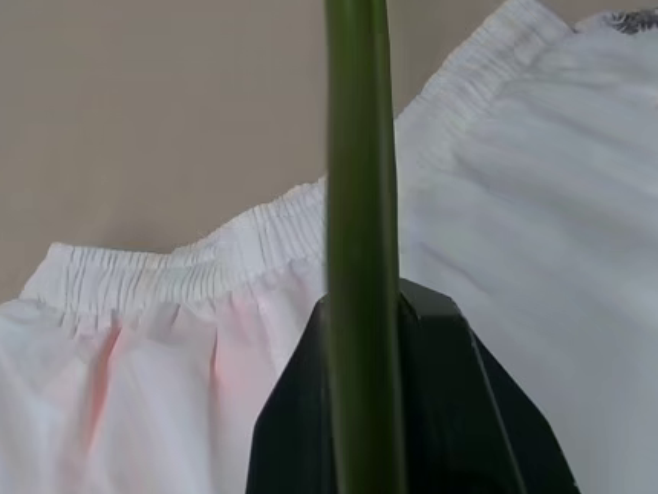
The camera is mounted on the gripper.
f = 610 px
**How far is the spot at (646, 237) from the spot at (40, 390)? Answer in centimetres. Roughly is fine. Reply in plain English.**
My estimate is 20 cm.

**What's the camera's distance to the spot at (646, 237)? Answer in centimetres. Roughly is fine. Reply in plain English.**
Approximately 17 cm.

**Of the spot at (89, 110) and the spot at (150, 294), which lies nearer to the camera? Reply in plain English.**
Looks like the spot at (150, 294).

**Estimate depth: the spot at (40, 390). Answer in centimetres. Roughly is fine. Reply in plain English.**
About 21 cm.

**Let me know the depth of the spot at (104, 415). Answer in centimetres. Roughly is fine. Reply in plain English.**
About 20 cm from the camera.

